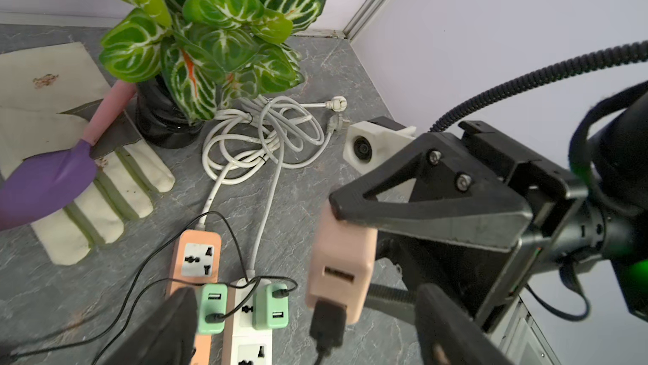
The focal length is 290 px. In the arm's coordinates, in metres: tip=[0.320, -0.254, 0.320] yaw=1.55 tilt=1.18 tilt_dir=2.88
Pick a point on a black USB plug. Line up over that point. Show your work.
Black USB plug: at (327, 324)
Where the gripper would land: (160, 348)
Error right in the picture: about 0.018 m
Error up in the picture: about -0.005 m (measured in the arm's xy plane; from this camera angle, the point appears above the landing spot)
Picture right, in the arm's axes = (cos(yaw), sin(yaw)) = (cos(1.55), sin(1.55)) = (0.021, 1.000)
Picture up, in the arm's axes = (-sin(yaw), cos(yaw)) = (-1.000, 0.021)
Move = error right * picture right + error up * picture up = 0.018 * (0.021, 1.000) + (-0.005) * (-1.000, 0.021) = (0.005, 0.018) m
Target = tip + move = (0.320, -0.254) + (0.005, 0.018) = (0.325, -0.236) m
Distance to move = sqrt(0.005^2 + 0.018^2) = 0.019 m
Lined up to begin with (within 0.02 m)? 0.019 < 0.02, so yes
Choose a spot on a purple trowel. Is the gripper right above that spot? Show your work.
Purple trowel: at (44, 185)
Where the gripper would land: (160, 348)
Error right in the picture: about -0.155 m
Error up in the picture: about 0.131 m
Picture right, in the arm's axes = (cos(yaw), sin(yaw)) = (cos(1.55), sin(1.55)) = (0.021, 1.000)
Picture up, in the arm's axes = (-sin(yaw), cos(yaw)) = (-1.000, 0.021)
Move = error right * picture right + error up * picture up = -0.155 * (0.021, 1.000) + 0.131 * (-1.000, 0.021) = (-0.134, -0.152) m
Target = tip + move = (0.320, -0.254) + (-0.134, -0.152) = (0.186, -0.406) m
Distance to move = sqrt((-0.134)^2 + (-0.152)^2) = 0.203 m
Lined up (within 0.02 m)? 0.203 >= 0.02, so no
